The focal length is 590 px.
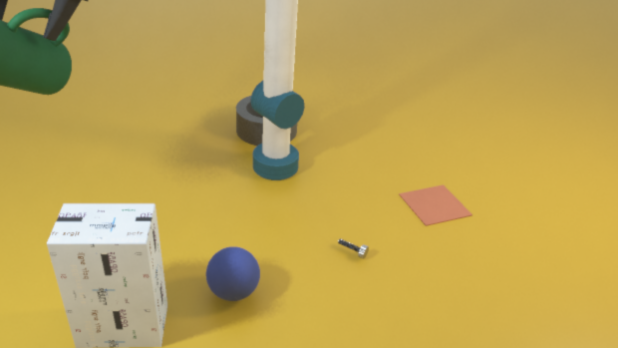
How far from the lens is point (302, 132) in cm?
110.0

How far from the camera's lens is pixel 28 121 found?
1076 mm

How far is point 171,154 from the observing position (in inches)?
39.87

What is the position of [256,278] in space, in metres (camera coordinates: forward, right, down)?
(0.719, -0.065, 0.130)

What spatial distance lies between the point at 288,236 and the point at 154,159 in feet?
0.99

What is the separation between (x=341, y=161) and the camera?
3.365 ft

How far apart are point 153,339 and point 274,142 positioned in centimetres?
38.6

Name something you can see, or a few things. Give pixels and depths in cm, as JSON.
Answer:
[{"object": "mug", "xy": [7, 52], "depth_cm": 57.6}, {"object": "box", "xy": [110, 274], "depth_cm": 60.2}, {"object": "tile", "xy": [435, 204], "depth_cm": 93.3}, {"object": "ball", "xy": [232, 273], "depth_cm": 70.0}]

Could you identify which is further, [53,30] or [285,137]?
[285,137]

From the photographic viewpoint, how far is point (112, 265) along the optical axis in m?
0.60

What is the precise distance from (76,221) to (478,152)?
73.2cm

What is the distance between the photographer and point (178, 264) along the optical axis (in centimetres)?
78.9

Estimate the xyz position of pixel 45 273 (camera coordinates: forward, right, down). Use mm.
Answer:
(759, -349, 132)

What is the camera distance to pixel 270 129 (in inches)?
36.46

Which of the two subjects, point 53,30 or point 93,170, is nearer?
point 53,30

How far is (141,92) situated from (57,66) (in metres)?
0.55

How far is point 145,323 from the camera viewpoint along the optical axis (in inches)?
25.53
